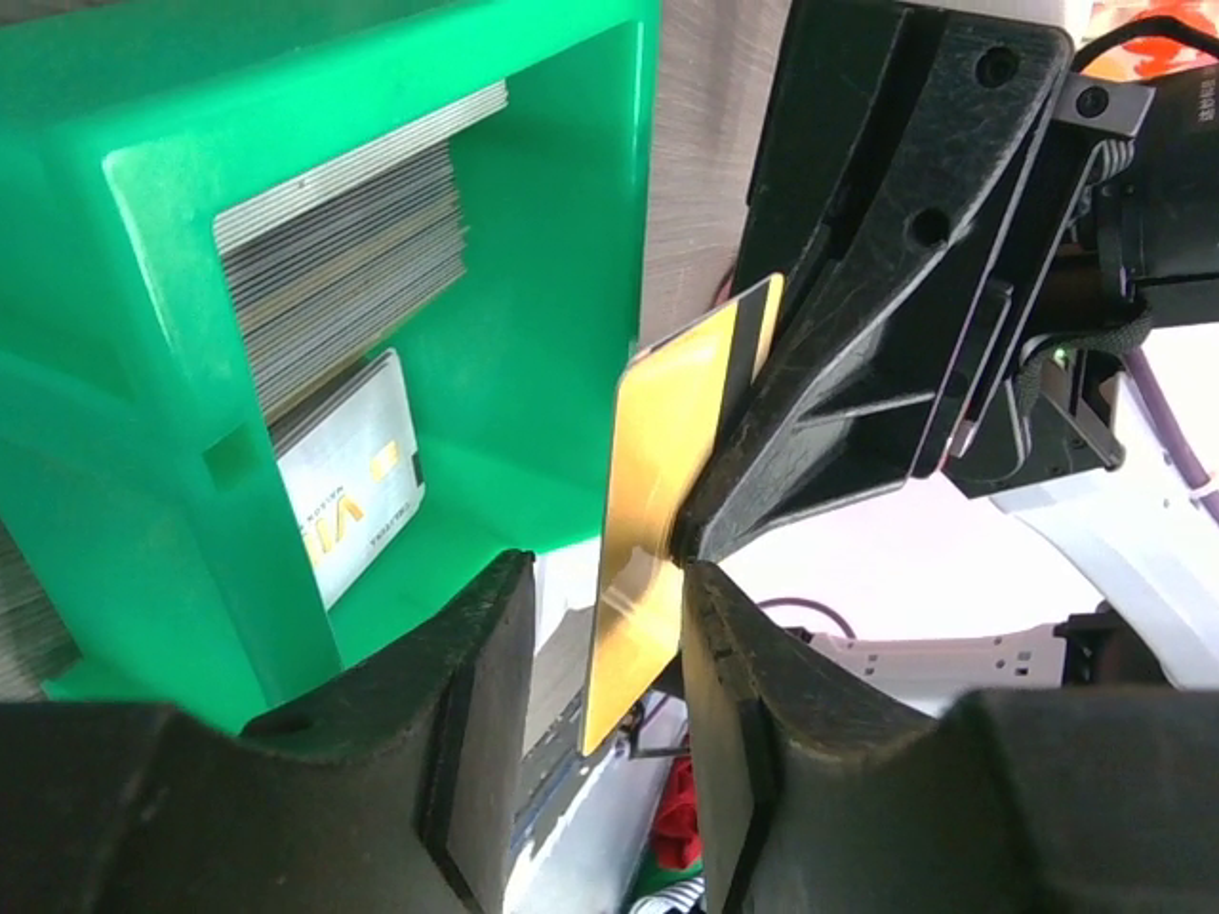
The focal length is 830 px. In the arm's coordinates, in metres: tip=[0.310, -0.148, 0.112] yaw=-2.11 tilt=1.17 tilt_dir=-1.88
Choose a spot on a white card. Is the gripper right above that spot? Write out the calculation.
White card: at (351, 486)
Spot straight below the gripper: (603, 560)
Gap right in the image ≈ 0.026 m (measured parallel to the ground, though from here the point appears left of the landing spot)
Gap up in the image ≈ -0.030 m (measured parallel to the ground, though from here the point appears above the landing spot)
Image right, in the arm's axes = (cos(yaw), sin(yaw)) = (cos(-2.11), sin(-2.11)) = (-0.513, -0.858)
Image up, in the arm's axes = (-sin(yaw), cos(yaw)) = (0.858, -0.513)
Move = gap right * image right + gap up * image up = 0.026 * (-0.513, -0.858) + (-0.030) * (0.858, -0.513) = (-0.039, -0.007) m
Target = tip + move = (0.310, -0.148) + (-0.039, -0.007) = (0.271, -0.155) m
Length of the move = sqrt((-0.039)^2 + (-0.007)^2) = 0.040 m
Lined up (within 0.02 m)? 0.040 >= 0.02, so no
